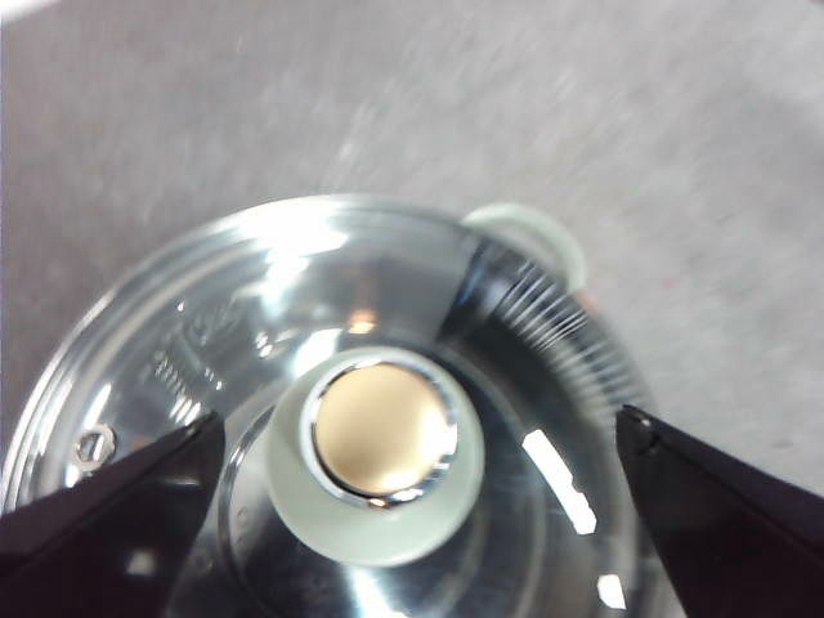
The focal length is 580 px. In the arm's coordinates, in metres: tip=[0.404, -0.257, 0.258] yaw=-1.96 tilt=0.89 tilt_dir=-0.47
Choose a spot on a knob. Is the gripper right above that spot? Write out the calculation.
Knob: pixel (383, 451)
Spot straight below the gripper: (407, 473)
Error right in the image ≈ -0.007 m
Error up in the image ≈ 0.007 m
Image right, in the arm's axes = (cos(yaw), sin(yaw)) = (cos(-1.96), sin(-1.96)) = (-0.379, -0.925)
Image up, in the arm's axes = (-sin(yaw), cos(yaw)) = (0.925, -0.379)
Move = error right × image right + error up × image up = -0.007 × (-0.379, -0.925) + 0.007 × (0.925, -0.379) = (0.009, 0.004) m
Goal = tip + move = (0.404, -0.257) + (0.009, 0.004) = (0.413, -0.253) m
Length of the move = √(0.009² + 0.004²) = 0.010 m
Lined up (within 0.02 m)? 0.010 < 0.02, so yes
